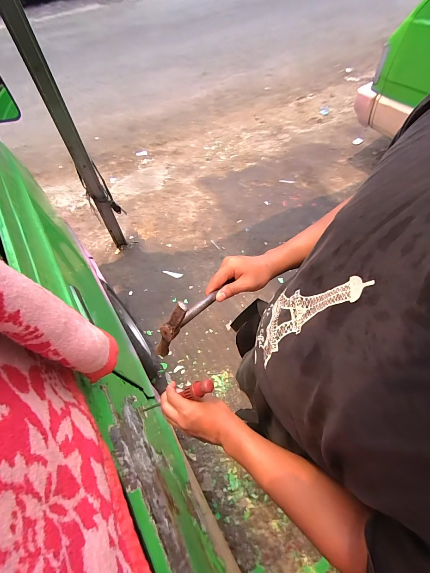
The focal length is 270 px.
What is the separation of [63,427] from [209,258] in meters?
1.461

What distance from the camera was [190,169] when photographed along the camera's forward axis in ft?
8.043

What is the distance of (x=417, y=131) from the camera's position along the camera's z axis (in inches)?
9.13

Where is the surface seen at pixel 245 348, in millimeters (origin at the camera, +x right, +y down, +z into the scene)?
(97, 199, 870)

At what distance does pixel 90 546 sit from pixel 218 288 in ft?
1.094

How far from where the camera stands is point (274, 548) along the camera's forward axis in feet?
3.239

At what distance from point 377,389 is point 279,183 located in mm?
2216

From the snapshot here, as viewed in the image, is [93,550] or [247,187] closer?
[93,550]

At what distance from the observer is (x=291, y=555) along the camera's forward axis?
978 mm

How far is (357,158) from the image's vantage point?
2333 millimetres

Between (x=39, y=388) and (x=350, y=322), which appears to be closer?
(x=350, y=322)

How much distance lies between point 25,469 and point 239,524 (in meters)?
1.120

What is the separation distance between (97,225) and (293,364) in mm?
1988

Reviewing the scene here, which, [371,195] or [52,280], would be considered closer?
[371,195]

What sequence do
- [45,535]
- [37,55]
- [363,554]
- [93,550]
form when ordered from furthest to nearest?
1. [37,55]
2. [363,554]
3. [93,550]
4. [45,535]

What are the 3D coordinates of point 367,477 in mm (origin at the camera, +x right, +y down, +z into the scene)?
(114, 143, 203)

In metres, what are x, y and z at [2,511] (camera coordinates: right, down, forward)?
(-0.154, 0.163, 0.197)

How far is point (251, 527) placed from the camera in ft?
3.351

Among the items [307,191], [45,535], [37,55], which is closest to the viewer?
[45,535]

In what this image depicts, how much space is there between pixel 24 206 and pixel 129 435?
23.84 inches

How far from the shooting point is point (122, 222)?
6.492 ft

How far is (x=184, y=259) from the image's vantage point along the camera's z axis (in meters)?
1.718

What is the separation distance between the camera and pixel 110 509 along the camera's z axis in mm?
292
